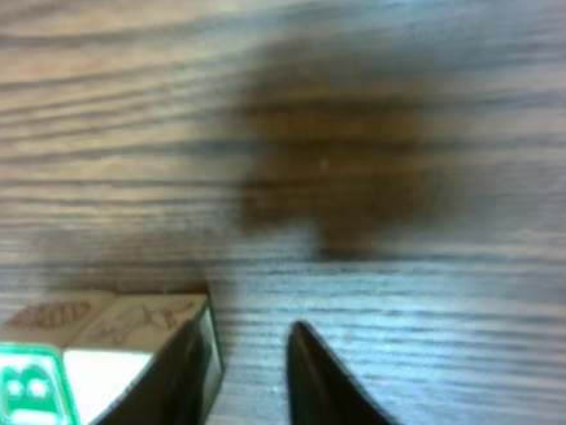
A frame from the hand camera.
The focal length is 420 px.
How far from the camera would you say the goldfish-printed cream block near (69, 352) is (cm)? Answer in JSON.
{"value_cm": 10.4}

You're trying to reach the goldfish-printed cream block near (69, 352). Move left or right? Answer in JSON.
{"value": "left"}

